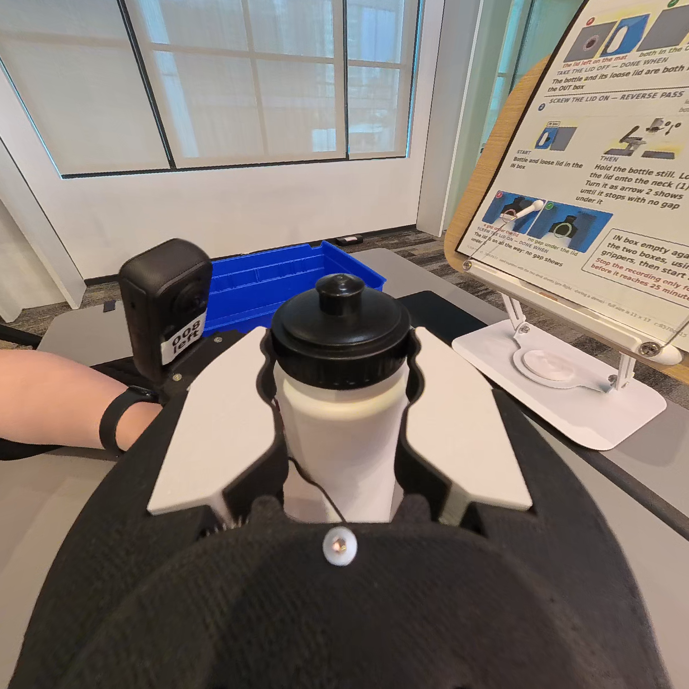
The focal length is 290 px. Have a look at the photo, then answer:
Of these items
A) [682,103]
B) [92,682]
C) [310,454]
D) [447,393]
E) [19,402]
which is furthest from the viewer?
[19,402]

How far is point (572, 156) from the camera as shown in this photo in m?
0.285

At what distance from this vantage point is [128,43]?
185.0 cm

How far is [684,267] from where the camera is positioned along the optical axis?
0.223 meters

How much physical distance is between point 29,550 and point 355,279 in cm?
36.0

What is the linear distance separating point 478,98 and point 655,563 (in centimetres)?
377.0

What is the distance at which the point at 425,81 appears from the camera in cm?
275.0

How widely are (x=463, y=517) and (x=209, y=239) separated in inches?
117.19

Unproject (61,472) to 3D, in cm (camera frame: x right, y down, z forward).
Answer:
(-29.4, 13.4, 30.1)

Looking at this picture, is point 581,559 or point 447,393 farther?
point 447,393

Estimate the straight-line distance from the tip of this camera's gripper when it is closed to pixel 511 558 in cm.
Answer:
11.0

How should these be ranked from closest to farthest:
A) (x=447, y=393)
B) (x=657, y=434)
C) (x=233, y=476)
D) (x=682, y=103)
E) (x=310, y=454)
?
(x=233, y=476) → (x=447, y=393) → (x=310, y=454) → (x=682, y=103) → (x=657, y=434)

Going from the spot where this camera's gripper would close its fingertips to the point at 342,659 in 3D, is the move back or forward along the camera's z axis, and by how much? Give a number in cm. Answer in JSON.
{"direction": "back", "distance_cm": 10.7}

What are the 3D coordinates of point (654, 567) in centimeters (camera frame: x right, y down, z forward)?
(24.6, 17.7, 22.9)

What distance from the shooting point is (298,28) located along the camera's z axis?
2.206 meters

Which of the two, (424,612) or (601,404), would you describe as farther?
(601,404)

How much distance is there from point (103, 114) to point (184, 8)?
0.867 m

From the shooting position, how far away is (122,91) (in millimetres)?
1940

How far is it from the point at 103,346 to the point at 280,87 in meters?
2.801

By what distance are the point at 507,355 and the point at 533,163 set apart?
248mm

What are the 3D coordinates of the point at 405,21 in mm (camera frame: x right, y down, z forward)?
(529, -2793, 2501)

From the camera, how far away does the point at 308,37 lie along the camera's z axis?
7.422 feet

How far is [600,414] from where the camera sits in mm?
343

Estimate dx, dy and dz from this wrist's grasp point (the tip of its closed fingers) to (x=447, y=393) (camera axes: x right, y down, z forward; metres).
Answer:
(0.034, 0.021, -0.056)

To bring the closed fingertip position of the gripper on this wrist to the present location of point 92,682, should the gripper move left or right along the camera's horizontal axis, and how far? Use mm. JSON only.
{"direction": "left", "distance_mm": 31}

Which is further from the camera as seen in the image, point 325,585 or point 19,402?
point 19,402

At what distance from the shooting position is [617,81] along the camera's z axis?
259 millimetres
